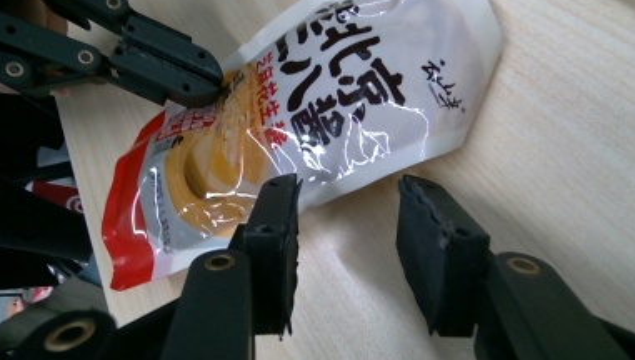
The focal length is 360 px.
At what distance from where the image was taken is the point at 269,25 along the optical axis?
16.0cm

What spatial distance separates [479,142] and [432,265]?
5.0 cm

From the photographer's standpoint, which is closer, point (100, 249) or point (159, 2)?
point (100, 249)

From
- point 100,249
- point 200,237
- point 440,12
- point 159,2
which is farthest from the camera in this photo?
point 159,2

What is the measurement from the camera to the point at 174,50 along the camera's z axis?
0.141 metres

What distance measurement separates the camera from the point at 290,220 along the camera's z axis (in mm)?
76

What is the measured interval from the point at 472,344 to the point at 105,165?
0.196 metres

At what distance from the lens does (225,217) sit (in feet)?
0.422

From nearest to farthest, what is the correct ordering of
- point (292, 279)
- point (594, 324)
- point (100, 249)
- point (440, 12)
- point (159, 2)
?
1. point (594, 324)
2. point (292, 279)
3. point (440, 12)
4. point (100, 249)
5. point (159, 2)

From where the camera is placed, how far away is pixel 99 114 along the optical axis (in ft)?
0.705

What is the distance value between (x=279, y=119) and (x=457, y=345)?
8.6 centimetres

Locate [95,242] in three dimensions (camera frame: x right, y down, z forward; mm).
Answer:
(-116, 33, 187)

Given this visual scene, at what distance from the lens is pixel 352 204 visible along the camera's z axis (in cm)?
12.2

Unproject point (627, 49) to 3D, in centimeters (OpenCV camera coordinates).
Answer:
(8.0, -3.4, 9.4)

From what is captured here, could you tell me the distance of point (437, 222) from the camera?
7.2 centimetres

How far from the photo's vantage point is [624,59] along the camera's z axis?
0.093 metres

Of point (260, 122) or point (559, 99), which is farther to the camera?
point (260, 122)

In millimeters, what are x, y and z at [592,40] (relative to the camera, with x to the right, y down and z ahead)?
(74, -38, 98)

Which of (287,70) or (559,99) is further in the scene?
(287,70)

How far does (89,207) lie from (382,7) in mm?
182

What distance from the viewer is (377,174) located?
4.30 inches

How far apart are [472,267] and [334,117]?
6.3 cm

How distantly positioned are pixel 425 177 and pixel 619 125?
0.160 feet
